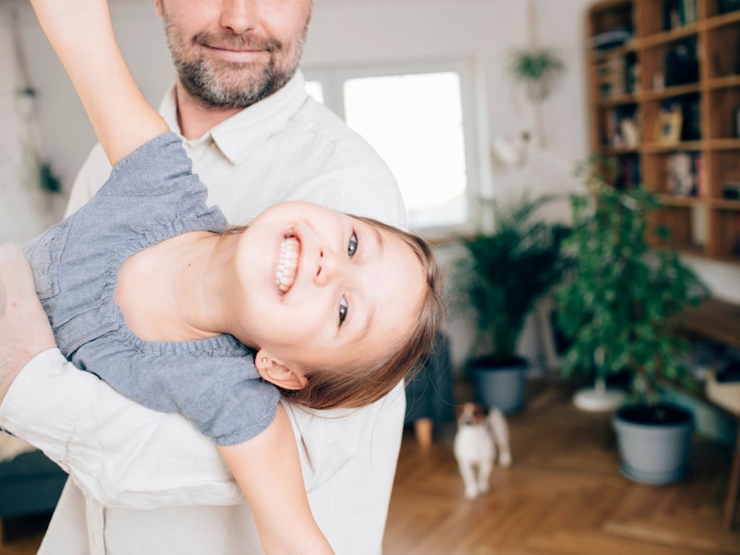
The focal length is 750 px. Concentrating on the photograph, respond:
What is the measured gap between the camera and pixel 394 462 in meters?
1.07

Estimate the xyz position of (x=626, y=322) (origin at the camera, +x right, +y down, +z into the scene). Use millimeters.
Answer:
(1109, 196, 3246)

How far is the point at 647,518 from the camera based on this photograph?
3.01 metres

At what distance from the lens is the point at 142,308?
31.7 inches

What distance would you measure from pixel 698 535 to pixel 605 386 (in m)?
1.78

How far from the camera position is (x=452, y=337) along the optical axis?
5161 millimetres

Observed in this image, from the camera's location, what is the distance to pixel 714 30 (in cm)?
368

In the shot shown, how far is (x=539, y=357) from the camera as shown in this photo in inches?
207

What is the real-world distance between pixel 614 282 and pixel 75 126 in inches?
93.6

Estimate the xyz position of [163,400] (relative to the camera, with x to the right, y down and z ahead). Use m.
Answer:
(-0.21, 0.13, 0.76)

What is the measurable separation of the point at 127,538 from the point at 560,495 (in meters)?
2.70

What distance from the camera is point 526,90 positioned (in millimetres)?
5120

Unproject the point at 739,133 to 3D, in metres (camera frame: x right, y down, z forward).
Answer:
(1.83, -0.71, 3.73)

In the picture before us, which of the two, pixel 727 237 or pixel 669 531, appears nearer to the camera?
pixel 669 531

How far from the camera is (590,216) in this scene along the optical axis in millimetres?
3465

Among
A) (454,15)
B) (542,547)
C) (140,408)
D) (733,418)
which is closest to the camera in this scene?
(140,408)

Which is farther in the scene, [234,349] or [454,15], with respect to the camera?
[454,15]

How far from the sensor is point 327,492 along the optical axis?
996mm

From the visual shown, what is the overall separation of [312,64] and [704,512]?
3.38 m

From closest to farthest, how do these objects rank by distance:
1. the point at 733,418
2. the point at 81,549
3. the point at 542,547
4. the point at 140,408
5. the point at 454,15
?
the point at 140,408, the point at 81,549, the point at 542,547, the point at 733,418, the point at 454,15

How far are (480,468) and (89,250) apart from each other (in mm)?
2881

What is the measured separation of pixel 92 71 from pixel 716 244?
376 centimetres
